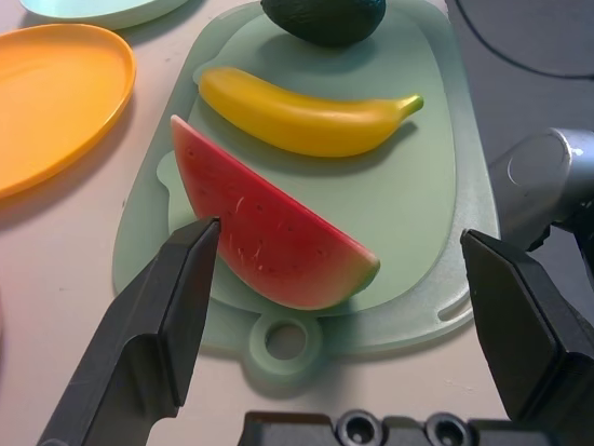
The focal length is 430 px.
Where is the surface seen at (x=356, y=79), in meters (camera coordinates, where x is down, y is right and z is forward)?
(-0.104, 0.044, 0.307)

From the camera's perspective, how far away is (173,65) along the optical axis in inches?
13.85

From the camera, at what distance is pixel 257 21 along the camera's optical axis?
0.37 m

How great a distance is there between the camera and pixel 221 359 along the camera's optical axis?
7.67 inches

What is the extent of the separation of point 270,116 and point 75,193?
0.443 feet

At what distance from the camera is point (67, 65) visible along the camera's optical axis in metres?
0.36

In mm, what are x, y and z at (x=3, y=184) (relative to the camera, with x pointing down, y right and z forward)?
(-26, -193, 282)

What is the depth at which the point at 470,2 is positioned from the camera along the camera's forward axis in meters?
1.73

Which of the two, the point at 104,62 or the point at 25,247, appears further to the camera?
the point at 104,62

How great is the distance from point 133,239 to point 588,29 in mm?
1832

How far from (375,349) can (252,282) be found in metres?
0.06

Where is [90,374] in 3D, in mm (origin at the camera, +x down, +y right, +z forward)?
(25, -34, 71)

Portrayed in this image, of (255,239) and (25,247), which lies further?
(25,247)

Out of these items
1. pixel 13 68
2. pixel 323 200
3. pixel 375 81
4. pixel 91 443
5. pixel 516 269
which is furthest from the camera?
pixel 13 68

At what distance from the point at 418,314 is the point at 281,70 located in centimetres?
21.7

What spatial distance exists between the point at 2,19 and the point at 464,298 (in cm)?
49.8

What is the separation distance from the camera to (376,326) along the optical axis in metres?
0.19

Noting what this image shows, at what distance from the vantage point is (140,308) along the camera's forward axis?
8.5 centimetres

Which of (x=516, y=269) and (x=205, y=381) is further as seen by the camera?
(x=205, y=381)

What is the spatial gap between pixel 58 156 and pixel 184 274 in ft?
0.81

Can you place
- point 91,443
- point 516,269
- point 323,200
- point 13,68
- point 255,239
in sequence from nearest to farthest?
point 91,443, point 516,269, point 255,239, point 323,200, point 13,68

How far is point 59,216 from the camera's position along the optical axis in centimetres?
26.3

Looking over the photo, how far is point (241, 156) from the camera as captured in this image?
0.27 metres
